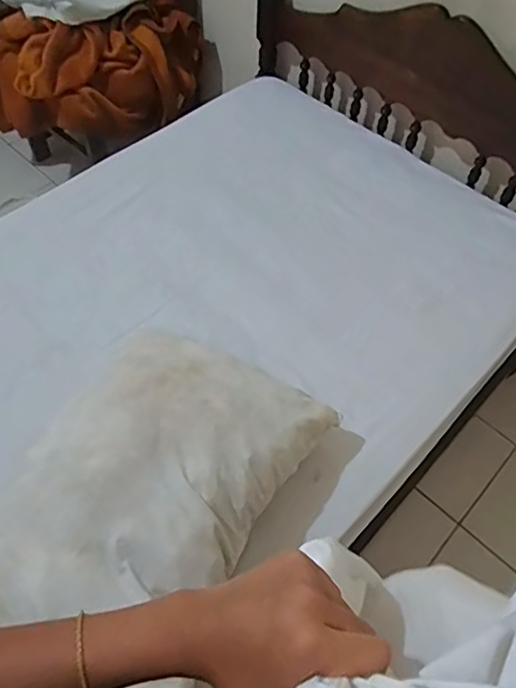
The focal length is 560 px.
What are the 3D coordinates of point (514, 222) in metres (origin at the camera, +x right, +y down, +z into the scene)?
(0.595, -0.281, 1.278)

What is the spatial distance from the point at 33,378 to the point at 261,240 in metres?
0.565

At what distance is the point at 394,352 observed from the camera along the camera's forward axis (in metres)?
1.086

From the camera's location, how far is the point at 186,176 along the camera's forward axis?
1.365 meters

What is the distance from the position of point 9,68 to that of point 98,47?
0.278m

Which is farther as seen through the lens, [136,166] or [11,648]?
[136,166]

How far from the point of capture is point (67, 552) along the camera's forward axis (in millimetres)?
693

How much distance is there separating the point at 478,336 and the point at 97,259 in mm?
819

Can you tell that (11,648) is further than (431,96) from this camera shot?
No

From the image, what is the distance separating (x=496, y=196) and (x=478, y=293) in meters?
0.371

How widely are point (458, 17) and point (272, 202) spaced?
0.562m

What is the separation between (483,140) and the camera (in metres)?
1.302

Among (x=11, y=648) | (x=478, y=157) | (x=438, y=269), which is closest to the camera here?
(x=11, y=648)

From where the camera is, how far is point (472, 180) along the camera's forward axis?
1368mm

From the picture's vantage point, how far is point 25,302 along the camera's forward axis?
114.0 cm

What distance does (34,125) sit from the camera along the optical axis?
1801 millimetres

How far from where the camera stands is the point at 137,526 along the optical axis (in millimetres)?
711

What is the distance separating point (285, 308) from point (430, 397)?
347 millimetres

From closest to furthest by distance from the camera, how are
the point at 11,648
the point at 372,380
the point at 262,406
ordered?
the point at 11,648
the point at 262,406
the point at 372,380

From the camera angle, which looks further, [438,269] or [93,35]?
[93,35]

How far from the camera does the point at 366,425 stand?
1.019 metres

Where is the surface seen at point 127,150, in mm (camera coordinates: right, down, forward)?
(-329, -488, 1400)

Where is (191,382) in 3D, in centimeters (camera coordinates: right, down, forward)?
(-9.9, 5.7, 84.2)
